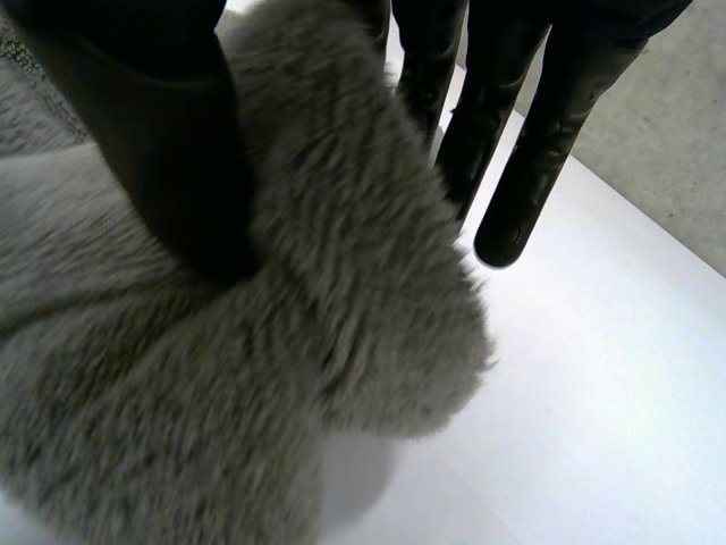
Quick one: depth of the point at (x=560, y=468)? Report lengths in millimetres. No need to be exact. Answer in JSON. Answer: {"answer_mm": 208}
Can you tell how far the point at (x=661, y=49) is from the camera? Report lengths in millimetres. No need to be exact. Answer in JSON. Answer: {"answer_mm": 517}
From the point at (x=560, y=468), how far is the point at (x=440, y=512)? Report lengths in millimetres. No need to be exact. Answer in JSON. Answer: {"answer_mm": 76}
From the camera, how far is the point at (x=614, y=463)? Report lengths in millimetres. No need to be exact. Answer in JSON. Answer: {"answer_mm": 227}
What's the camera depth reading for the point at (x=627, y=485)? Report lengths in millimetres. No need to be exact. Answer in JSON. Answer: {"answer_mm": 222}
For this image, determine the depth of the point at (x=440, y=512). Report lengths in millimetres. No need to be exact. Answer in JSON. Answer: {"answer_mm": 167}
Estimate depth: the point at (x=587, y=302). Report lengths in millimetres. No need to be exact. Answer in JSON. Answer: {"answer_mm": 328}
Is the point at (x=559, y=470) more distant from the camera than 100 millimetres? Answer in JSON. Answer: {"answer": true}
